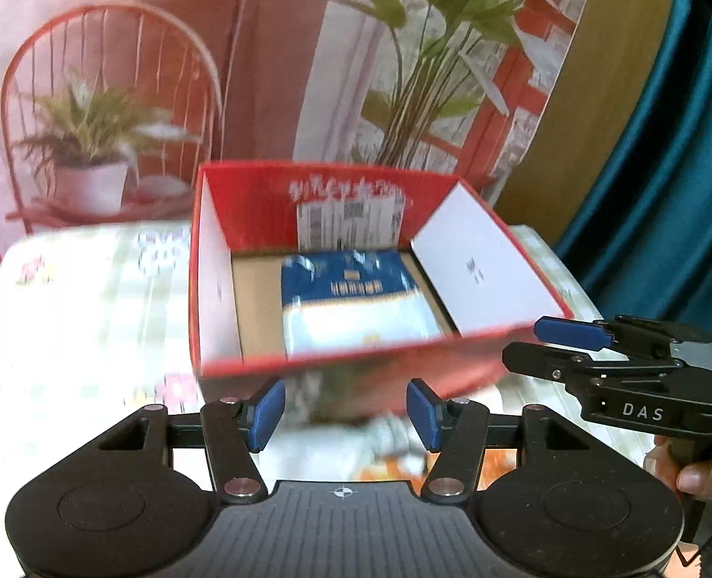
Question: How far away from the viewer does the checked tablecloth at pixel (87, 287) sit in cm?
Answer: 30.0 centimetres.

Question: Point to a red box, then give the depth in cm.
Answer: (351, 361), 18.9 centimetres

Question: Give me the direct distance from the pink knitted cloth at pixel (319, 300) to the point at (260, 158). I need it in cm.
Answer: Pink knitted cloth not found.

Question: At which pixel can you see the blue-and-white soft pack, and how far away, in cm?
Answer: (355, 301), 34.1 centimetres

